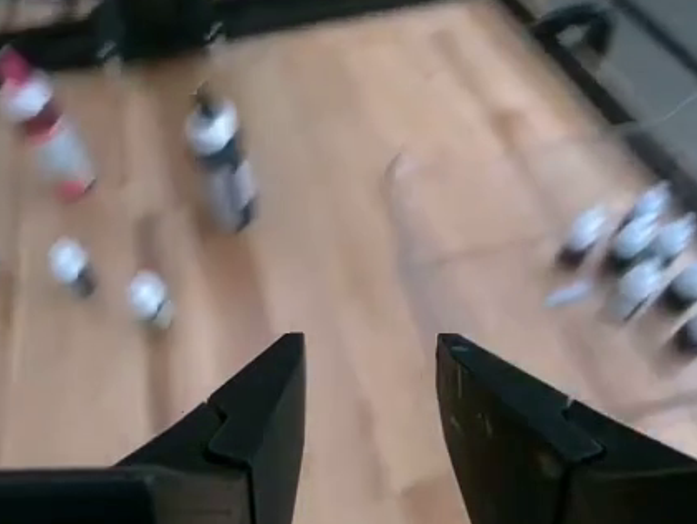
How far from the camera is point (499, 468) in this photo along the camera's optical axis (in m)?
0.076

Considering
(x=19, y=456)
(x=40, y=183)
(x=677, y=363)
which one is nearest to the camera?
(x=19, y=456)

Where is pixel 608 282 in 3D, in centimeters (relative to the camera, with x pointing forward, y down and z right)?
(38.1, 1.4, 18.1)

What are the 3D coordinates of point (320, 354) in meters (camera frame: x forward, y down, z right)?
(0.349, 0.060, -0.019)

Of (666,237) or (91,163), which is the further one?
(91,163)

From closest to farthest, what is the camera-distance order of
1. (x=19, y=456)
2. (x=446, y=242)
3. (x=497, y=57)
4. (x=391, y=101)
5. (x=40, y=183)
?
(x=19, y=456) < (x=446, y=242) < (x=40, y=183) < (x=391, y=101) < (x=497, y=57)

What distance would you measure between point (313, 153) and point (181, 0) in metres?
0.224

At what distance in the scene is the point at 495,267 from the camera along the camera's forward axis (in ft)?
1.276

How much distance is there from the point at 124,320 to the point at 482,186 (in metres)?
0.290

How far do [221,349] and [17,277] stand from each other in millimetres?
170

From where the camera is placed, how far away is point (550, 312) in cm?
36.8

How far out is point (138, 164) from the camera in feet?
1.480

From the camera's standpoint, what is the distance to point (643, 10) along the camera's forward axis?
2.140 meters

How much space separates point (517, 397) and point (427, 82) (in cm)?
48.0

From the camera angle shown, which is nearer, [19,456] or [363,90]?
[19,456]

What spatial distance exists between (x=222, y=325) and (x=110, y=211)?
0.148 m

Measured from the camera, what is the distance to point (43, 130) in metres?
0.376

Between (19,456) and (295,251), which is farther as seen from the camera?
(295,251)

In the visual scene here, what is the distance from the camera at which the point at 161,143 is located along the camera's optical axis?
1.530 ft

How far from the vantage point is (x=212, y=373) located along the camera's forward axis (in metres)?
0.340

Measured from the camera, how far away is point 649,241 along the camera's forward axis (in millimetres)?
365

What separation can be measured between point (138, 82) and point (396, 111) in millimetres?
256

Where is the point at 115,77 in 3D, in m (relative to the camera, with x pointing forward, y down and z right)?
(0.522, -0.184, -0.233)
